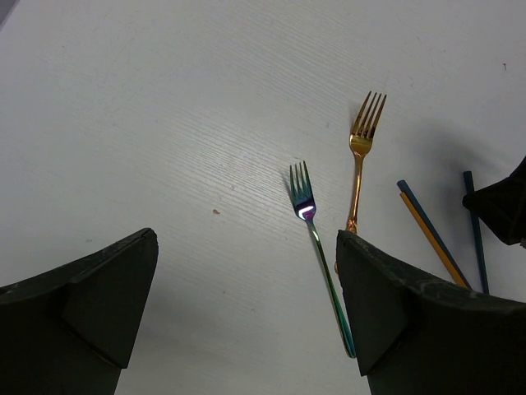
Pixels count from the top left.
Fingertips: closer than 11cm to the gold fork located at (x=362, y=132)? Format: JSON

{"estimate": false}

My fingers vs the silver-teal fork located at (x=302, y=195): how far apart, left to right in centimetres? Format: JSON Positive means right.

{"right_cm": 5.1}

